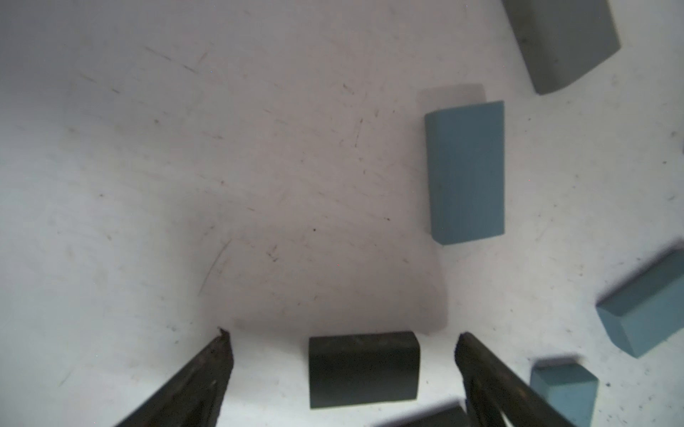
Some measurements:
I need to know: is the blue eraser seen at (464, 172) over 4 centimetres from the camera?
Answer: yep
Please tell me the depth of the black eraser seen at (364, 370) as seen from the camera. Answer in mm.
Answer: 94 millimetres
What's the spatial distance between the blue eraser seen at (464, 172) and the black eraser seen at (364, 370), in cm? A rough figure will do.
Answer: 8 centimetres
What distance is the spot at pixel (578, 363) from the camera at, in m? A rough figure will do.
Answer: 0.12 metres
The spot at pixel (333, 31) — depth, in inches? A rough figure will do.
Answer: 3 inches
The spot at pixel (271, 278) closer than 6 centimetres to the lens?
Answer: nope
